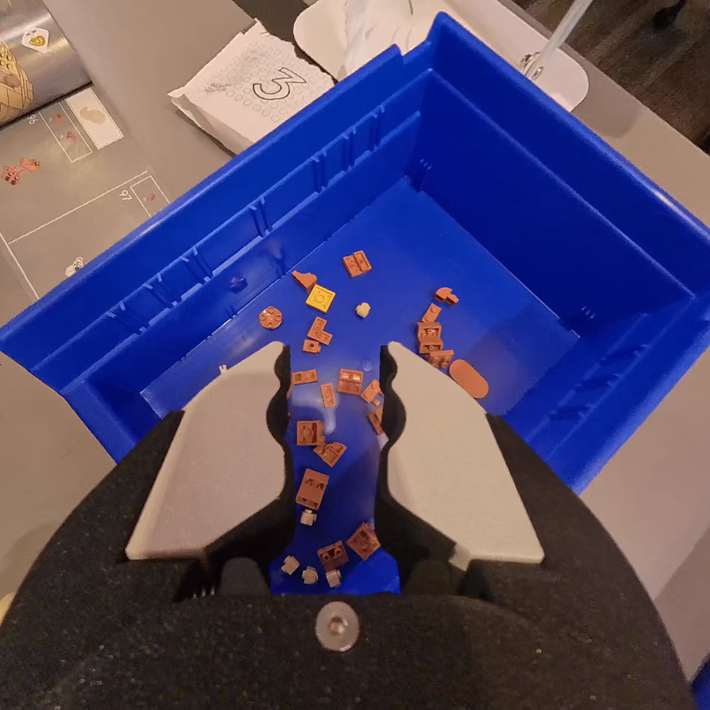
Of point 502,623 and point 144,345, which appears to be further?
point 144,345

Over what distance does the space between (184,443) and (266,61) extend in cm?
33.7

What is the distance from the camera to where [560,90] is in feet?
1.109

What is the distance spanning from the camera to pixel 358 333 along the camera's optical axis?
267 mm

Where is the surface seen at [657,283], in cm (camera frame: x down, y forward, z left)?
(-3.9, 21.8, -16.9)

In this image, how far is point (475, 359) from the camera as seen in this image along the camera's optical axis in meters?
0.269

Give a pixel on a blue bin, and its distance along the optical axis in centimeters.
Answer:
(514, 173), 23.8 centimeters

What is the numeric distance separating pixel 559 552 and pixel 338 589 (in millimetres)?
196

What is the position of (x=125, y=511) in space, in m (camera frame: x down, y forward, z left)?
(0.029, 0.064, 0.043)

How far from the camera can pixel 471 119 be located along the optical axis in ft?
0.774

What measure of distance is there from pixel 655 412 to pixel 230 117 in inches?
14.71

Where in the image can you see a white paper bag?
[249, 93]

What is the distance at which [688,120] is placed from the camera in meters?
1.458

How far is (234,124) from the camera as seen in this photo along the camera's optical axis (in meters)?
0.271

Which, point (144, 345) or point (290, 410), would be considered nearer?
point (144, 345)

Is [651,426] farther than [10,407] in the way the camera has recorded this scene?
Yes

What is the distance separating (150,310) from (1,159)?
0.698 ft

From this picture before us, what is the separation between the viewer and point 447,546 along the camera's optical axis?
6.3 centimetres

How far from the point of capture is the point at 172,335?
0.745ft
